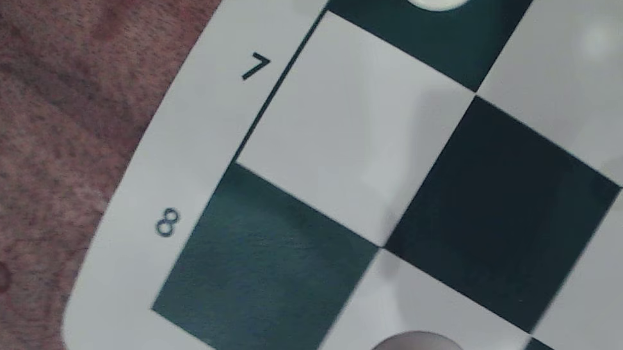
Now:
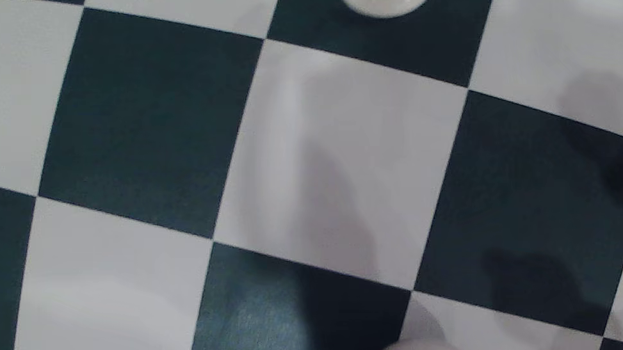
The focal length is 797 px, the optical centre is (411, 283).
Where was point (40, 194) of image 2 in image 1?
[386, 246]
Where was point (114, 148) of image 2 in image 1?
[470, 230]
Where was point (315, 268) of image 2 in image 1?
out of view
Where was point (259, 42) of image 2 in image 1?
[615, 187]
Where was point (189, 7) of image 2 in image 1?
[567, 135]
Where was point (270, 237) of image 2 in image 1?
[576, 344]
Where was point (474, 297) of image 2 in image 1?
out of view
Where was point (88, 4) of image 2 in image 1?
[480, 93]
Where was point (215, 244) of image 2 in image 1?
[531, 336]
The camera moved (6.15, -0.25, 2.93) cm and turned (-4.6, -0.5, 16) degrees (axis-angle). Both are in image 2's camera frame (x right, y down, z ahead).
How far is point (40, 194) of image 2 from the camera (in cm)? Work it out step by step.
Match in image 1: (386, 246)
Lens distortion: too large to triangulate
Estimated depth ≈ 13.3 cm
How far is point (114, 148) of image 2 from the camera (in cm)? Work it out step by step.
Match in image 1: (470, 230)
Lens distortion: too large to triangulate
Estimated depth ≈ 13.2 cm
